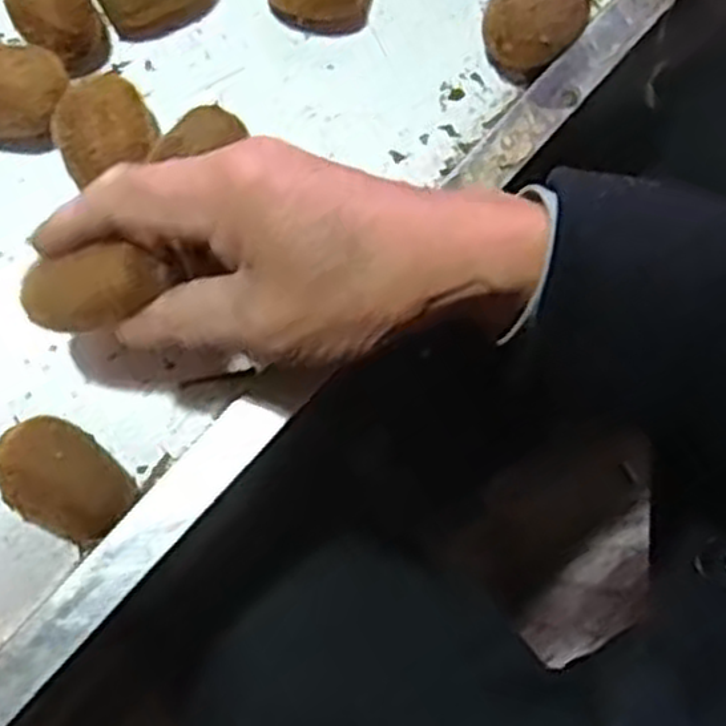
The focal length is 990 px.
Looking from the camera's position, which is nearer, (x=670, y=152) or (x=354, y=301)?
(x=354, y=301)

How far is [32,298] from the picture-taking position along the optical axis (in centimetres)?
36.2

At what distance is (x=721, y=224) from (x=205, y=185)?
0.560 feet

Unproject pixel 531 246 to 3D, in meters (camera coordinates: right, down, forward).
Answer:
(0.055, -0.038, 0.321)

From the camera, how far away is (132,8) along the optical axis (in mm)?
435

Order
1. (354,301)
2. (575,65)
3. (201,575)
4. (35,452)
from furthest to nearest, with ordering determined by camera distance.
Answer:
(201,575)
(575,65)
(35,452)
(354,301)

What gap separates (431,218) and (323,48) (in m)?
0.17

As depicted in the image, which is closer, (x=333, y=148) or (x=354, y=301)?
(x=354, y=301)

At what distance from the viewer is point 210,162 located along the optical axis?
31.9 cm

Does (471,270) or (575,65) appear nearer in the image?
(471,270)

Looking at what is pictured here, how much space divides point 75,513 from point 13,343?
0.277ft

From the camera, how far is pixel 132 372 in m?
0.42

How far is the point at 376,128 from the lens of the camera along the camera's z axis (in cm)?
44.5

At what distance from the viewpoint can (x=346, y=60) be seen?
0.45 meters

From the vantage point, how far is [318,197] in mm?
319

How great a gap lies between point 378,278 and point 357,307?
12mm

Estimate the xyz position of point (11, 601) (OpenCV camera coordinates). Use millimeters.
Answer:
(-141, 94, 404)

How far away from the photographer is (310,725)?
17.91 inches

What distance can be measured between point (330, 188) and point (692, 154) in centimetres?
26.5

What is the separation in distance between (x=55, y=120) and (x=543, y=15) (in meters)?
0.22

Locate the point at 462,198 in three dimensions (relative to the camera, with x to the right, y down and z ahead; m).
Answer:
(0.034, -0.056, 0.333)

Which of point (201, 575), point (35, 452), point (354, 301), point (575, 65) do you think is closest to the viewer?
point (354, 301)

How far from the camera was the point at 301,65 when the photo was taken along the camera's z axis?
451mm
